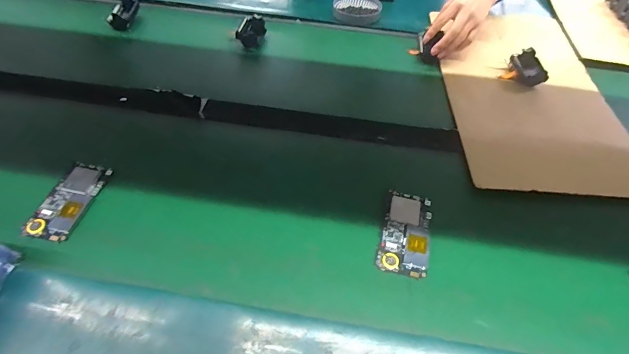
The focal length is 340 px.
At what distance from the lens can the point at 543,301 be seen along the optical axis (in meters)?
0.408

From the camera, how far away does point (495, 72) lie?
0.696 metres

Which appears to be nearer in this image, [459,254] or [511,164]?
[459,254]

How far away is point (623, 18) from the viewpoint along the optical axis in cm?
82.3

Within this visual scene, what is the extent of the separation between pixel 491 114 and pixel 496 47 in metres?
0.218

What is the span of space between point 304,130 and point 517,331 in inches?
17.13

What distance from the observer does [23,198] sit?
2.028ft

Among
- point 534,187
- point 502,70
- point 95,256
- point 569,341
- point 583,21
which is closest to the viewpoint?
point 569,341

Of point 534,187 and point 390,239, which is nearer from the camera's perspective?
point 390,239

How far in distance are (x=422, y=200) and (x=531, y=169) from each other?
190 mm

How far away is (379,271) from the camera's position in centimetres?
44.0

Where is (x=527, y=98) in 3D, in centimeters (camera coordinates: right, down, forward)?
(39.4, -14.5, 63.4)

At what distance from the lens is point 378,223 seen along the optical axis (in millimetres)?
484

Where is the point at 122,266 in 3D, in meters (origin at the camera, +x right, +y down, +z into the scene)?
(-0.266, 0.124, 0.475)

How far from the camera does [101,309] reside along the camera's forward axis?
0.400 metres

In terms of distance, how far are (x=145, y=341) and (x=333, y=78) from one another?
61.1 cm

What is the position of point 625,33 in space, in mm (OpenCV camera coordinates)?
(717, -329, 788)

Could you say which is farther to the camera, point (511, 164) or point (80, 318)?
point (511, 164)

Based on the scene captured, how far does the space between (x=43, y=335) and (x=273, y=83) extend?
58.1cm

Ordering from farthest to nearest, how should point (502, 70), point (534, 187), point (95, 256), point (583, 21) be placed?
1. point (583, 21)
2. point (502, 70)
3. point (534, 187)
4. point (95, 256)

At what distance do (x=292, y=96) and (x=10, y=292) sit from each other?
0.587 meters

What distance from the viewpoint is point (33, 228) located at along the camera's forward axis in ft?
1.513

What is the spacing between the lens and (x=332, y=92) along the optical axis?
789 mm
